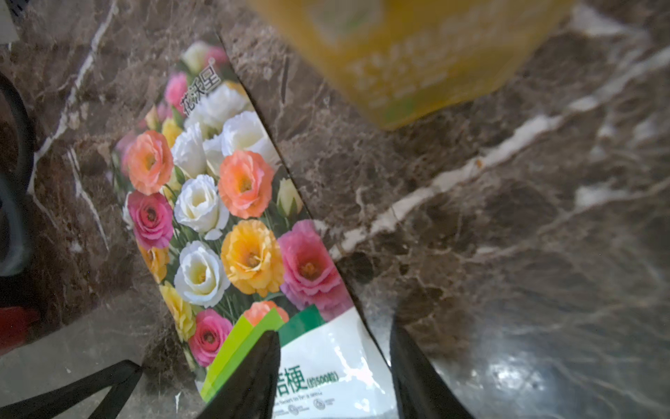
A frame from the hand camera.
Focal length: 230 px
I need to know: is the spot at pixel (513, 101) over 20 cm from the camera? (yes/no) No.
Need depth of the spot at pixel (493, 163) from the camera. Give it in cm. 7.8 cm.
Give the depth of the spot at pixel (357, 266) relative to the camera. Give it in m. 0.100 m.
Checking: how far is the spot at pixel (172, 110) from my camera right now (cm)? 12.3 cm.
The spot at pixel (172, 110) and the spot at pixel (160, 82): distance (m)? 0.016 m.
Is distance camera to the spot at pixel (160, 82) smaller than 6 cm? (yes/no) No.
